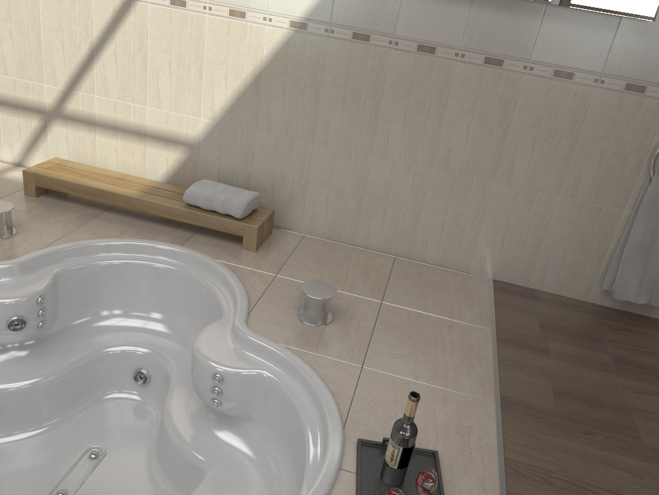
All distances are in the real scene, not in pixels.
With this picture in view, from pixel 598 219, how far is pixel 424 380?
4.15ft

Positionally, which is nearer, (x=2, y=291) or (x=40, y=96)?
(x=2, y=291)

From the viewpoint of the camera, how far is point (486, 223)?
2830mm

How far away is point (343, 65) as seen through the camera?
2.69 m

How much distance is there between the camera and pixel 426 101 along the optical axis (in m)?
2.66

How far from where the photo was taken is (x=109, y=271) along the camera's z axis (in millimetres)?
2639

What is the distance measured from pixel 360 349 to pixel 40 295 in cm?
132

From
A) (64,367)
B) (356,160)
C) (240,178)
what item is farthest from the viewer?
(240,178)

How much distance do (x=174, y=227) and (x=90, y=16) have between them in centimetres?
114

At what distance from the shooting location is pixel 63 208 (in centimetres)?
291

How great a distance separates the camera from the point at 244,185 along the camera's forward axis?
305 cm

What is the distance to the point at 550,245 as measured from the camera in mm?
2801

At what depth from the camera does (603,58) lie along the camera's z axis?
243cm

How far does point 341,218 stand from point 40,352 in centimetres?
154

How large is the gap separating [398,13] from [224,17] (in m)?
0.83

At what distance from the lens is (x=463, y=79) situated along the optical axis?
8.50 feet

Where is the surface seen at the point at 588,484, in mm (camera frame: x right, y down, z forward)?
(799, 729, 1760)

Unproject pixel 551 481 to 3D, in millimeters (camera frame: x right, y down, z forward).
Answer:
(681, 716, 1748)

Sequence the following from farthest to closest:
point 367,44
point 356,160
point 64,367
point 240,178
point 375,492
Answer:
point 240,178 → point 356,160 → point 367,44 → point 64,367 → point 375,492

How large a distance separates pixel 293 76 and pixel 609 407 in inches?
77.8

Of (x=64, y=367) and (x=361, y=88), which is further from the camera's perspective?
(x=361, y=88)

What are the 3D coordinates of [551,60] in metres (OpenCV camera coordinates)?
(0.96, -0.81, 2.48)

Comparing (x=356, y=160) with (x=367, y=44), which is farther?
(x=356, y=160)
